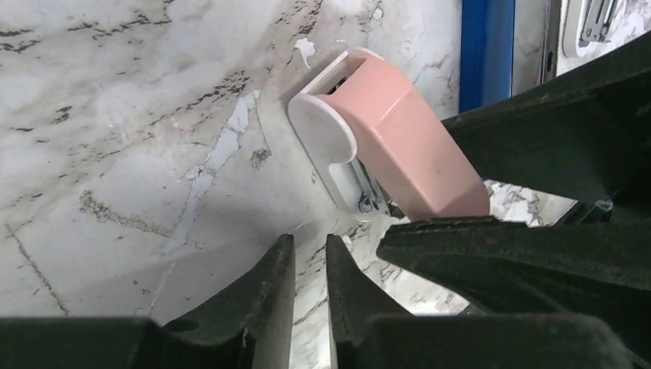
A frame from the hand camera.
far object pixel (552, 155) vs pixel (650, 332) = pixel (552, 155)
farther from camera (pixel (323, 237) vs pixel (278, 343)) = pixel (323, 237)
more remote of pixel (442, 7) and pixel (167, 95) = pixel (442, 7)
range to pixel (279, 34) = 12.9 cm
pixel (167, 95)–pixel (442, 7) distance = 12.2 cm
direct distance pixel (552, 155)–pixel (279, 34) = 9.6 cm
